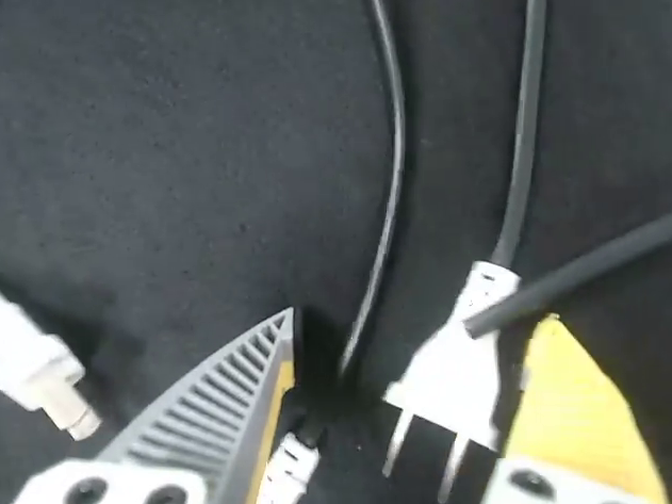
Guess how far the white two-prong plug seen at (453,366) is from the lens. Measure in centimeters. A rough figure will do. About 11 centimeters.
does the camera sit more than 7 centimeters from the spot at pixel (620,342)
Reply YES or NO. YES.
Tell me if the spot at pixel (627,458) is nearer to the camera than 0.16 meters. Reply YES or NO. YES.
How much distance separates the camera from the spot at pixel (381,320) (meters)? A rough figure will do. About 0.11 meters.
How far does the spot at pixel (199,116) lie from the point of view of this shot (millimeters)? About 113 millimeters.
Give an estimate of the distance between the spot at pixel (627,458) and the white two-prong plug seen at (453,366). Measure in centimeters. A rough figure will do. About 4 centimeters.
